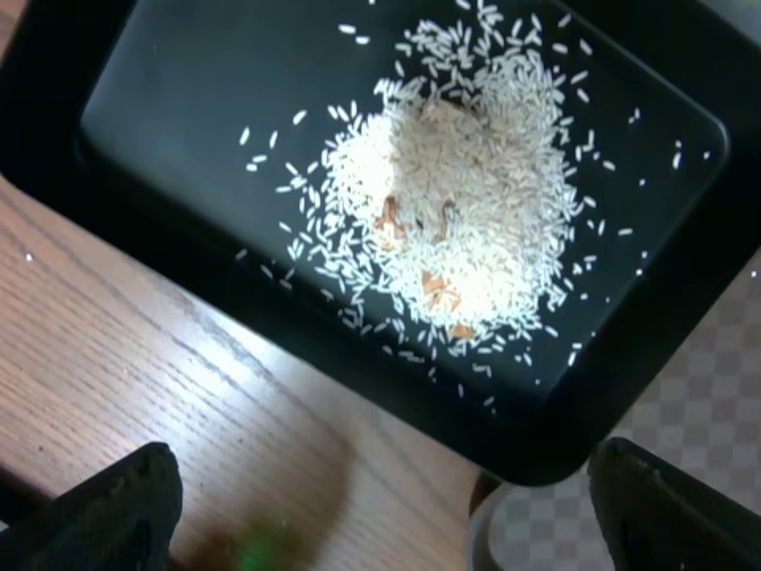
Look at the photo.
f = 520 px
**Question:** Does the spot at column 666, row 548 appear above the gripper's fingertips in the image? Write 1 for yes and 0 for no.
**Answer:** 0

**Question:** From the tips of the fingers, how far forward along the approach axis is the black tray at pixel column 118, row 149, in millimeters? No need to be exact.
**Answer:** 157 mm

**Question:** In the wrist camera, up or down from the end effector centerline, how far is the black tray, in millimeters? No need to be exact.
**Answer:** up by 27 mm

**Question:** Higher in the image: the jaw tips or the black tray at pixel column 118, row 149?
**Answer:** the black tray at pixel column 118, row 149

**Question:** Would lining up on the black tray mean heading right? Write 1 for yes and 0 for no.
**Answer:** 0

